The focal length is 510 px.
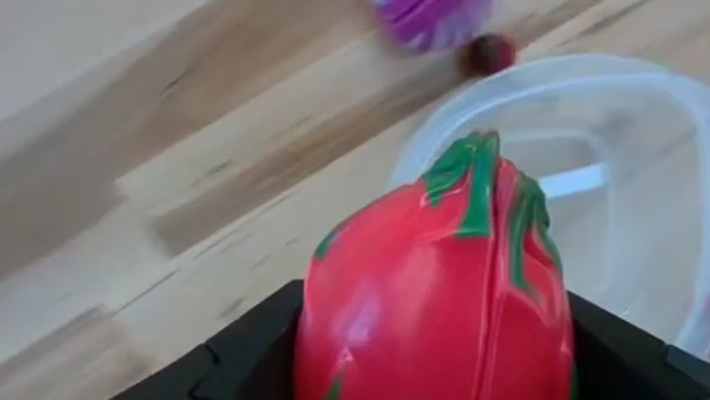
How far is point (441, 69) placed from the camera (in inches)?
9.68

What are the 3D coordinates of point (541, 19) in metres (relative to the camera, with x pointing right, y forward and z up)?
(0.092, 0.248, 0.089)

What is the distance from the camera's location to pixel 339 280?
0.081 meters

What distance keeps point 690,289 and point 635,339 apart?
0.939 feet

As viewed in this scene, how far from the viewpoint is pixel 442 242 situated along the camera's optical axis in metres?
0.075

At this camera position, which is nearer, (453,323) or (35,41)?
(453,323)

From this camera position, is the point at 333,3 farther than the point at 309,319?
Yes

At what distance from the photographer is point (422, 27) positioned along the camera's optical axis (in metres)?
0.213

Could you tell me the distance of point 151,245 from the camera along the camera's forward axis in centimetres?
24.3

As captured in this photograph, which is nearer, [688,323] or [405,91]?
[405,91]

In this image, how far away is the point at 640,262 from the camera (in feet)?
0.957

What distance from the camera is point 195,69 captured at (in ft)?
0.750

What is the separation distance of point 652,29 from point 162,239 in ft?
0.884

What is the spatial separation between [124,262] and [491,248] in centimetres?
21.3

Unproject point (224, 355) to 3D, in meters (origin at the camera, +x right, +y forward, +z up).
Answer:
(-0.018, 0.070, -0.021)

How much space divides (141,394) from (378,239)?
4.0 centimetres

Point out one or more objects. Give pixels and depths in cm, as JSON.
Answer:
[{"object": "red fruit", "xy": [434, 342], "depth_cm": 7.1}]

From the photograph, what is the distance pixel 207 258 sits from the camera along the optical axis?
249 mm
